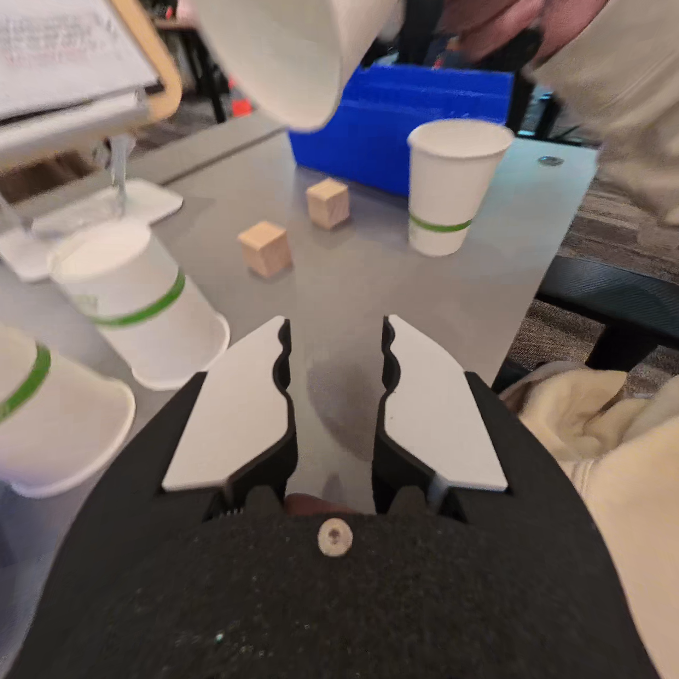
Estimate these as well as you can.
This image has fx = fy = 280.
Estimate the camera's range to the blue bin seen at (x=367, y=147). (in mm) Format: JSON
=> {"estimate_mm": 396}
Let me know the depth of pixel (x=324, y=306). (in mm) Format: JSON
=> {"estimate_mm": 291}
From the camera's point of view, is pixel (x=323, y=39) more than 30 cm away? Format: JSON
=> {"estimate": false}
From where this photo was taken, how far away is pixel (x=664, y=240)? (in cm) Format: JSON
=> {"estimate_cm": 144.1}
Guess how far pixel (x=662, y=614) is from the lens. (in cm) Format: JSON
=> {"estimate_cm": 15.1}
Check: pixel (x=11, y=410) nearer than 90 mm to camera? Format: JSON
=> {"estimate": false}
